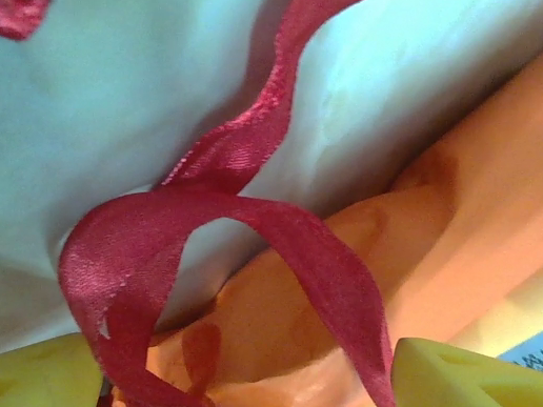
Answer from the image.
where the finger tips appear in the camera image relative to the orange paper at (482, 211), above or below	below
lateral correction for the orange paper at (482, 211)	right: 6.3 centimeters
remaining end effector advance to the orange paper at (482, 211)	2.9 centimeters
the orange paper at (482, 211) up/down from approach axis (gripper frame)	up: 2.2 centimeters
